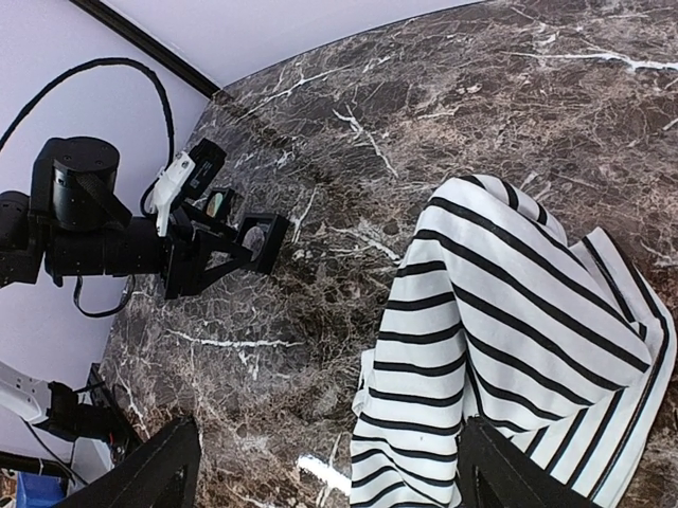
Checking: how far is the surface at (630, 176) from my camera right now?
A: 35.8 cm
B: 20.4 cm
C: 62.7 cm
D: 109.9 cm
=> B
Of the surface at (156, 175) and the surface at (425, 149), which one is farther from the camera?
A: the surface at (425, 149)
B: the surface at (156, 175)
=> B
For the surface at (609, 295) and the surface at (206, 256), whose distance to the camera is larger?
A: the surface at (206, 256)
B: the surface at (609, 295)
=> A
Not the pixel distance, the real one: how far is the surface at (442, 115) from the surface at (206, 256)?
A: 19.1 cm
B: 27.3 cm
C: 13.3 cm
=> B
